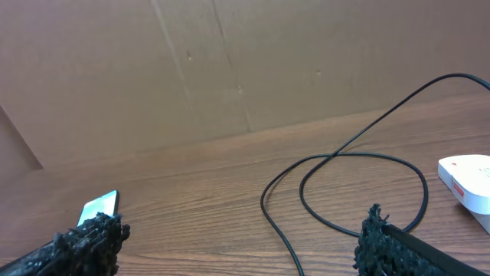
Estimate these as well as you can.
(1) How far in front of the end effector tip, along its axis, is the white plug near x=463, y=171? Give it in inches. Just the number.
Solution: 6.9
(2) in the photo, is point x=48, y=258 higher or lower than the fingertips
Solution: lower
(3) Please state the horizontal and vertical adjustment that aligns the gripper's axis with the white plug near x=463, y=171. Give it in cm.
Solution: right by 25.8; down by 8.5
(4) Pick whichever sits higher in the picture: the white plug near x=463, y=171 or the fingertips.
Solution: the white plug near x=463, y=171
